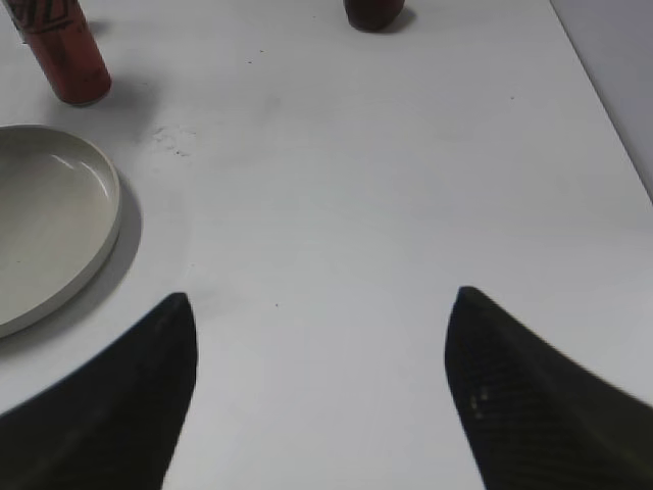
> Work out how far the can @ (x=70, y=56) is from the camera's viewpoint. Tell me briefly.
About 19.7 inches from the camera.
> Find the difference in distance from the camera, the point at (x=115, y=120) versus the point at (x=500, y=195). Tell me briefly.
3.3 inches, approximately.
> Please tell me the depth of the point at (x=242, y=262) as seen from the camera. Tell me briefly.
It's about 16.0 inches away.
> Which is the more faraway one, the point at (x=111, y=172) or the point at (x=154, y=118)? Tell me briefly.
The more distant is the point at (x=154, y=118).
